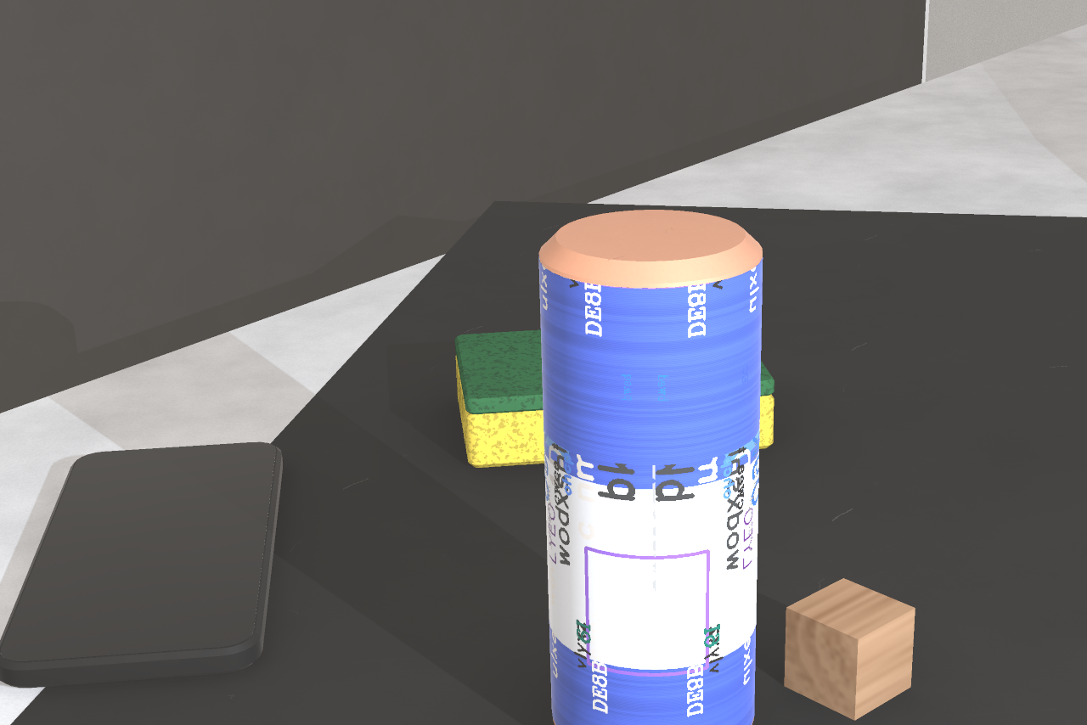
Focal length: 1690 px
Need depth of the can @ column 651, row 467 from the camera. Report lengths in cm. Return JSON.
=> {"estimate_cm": 39.1}
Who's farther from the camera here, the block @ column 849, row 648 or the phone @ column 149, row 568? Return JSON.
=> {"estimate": "phone"}
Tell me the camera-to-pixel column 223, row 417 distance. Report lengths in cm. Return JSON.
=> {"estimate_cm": 66.2}
